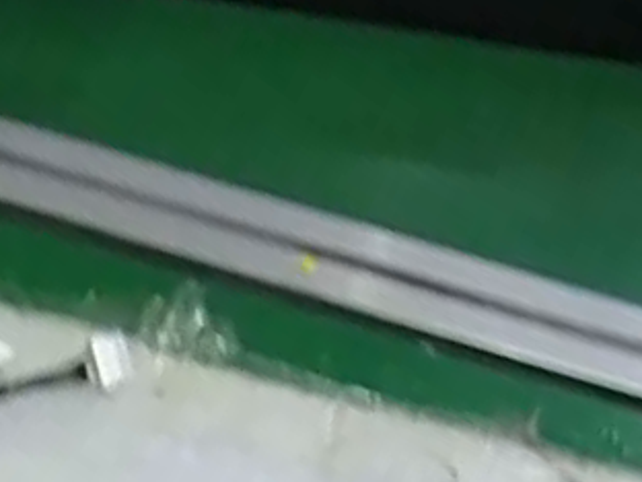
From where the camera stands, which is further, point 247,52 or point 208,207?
point 247,52

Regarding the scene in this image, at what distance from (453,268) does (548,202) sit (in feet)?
0.52

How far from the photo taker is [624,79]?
1.866 ft

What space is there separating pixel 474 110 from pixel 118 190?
18.2cm

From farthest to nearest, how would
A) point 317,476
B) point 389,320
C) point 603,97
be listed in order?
point 603,97
point 389,320
point 317,476

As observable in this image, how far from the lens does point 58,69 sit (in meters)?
0.63

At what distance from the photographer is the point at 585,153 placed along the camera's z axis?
588 mm

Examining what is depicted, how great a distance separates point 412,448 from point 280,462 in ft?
0.12

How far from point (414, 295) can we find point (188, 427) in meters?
0.10

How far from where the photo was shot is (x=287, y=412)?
0.40m

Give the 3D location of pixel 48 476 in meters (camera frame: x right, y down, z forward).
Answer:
(-0.074, 0.064, 0.373)

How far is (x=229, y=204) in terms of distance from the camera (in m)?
0.48

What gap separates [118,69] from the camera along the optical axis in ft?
2.04

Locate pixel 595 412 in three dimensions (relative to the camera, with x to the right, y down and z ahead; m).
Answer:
(0.086, 0.054, 0.420)

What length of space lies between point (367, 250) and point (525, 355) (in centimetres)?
6.8

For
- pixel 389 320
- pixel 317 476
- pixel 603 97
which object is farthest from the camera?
pixel 603 97

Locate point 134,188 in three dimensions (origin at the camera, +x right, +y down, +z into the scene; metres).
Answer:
(-0.067, -0.019, 0.487)

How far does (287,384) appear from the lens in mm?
415

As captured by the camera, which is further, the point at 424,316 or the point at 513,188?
the point at 513,188

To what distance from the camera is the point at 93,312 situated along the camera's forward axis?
43.6 centimetres

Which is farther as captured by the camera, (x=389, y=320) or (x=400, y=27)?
(x=400, y=27)

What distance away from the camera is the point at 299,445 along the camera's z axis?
1.286 feet

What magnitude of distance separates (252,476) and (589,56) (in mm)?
283
